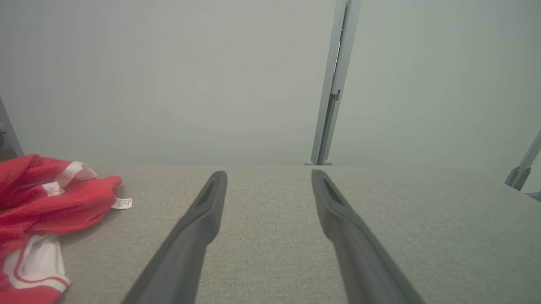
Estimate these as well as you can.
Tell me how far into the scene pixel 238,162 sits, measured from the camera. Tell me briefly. The camera is 0.764 meters from pixel 238,162.
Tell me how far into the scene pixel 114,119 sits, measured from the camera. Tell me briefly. The camera is 0.649 meters from pixel 114,119.
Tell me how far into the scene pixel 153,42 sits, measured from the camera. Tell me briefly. The camera is 0.583 meters from pixel 153,42.
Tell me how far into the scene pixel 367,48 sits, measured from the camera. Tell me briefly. The camera is 0.664 meters from pixel 367,48.
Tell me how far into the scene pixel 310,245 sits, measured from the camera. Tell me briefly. The camera is 0.261 meters from pixel 310,245.
